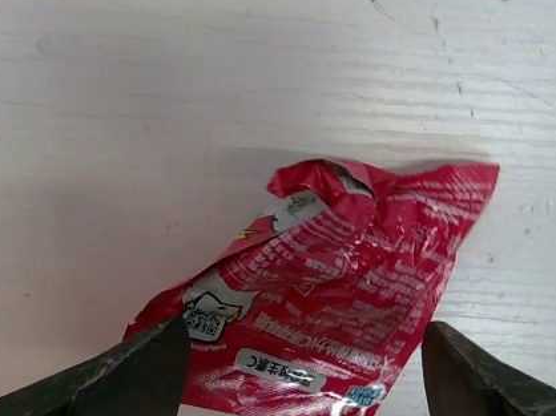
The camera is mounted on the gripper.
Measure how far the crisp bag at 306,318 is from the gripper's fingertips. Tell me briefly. Something like 0.006m.
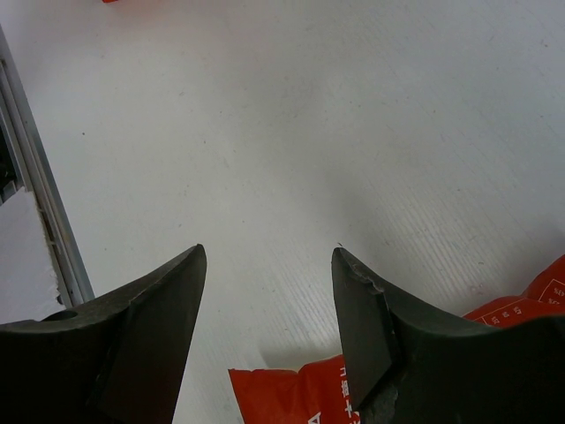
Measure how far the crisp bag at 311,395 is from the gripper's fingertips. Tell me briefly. Something like 0.131m.
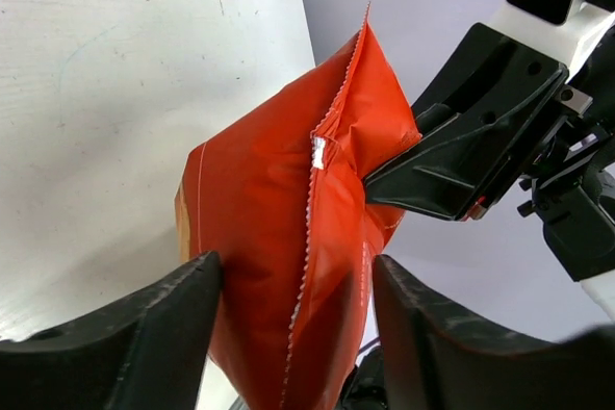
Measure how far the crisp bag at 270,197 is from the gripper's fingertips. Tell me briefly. Something like 0.025m.
